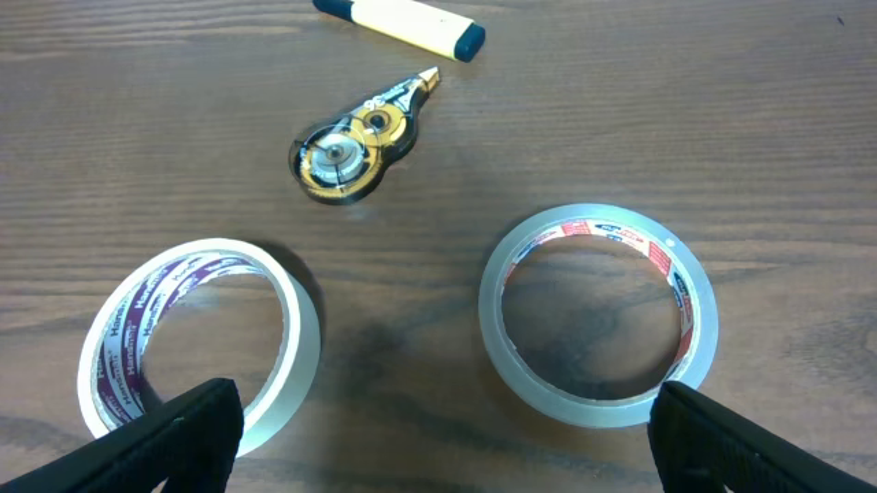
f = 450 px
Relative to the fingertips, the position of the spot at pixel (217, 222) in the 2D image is higher.
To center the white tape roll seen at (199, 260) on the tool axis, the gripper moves 11 cm left and 2 cm down.
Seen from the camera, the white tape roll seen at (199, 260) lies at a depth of 20 cm.
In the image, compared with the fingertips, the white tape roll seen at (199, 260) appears higher.
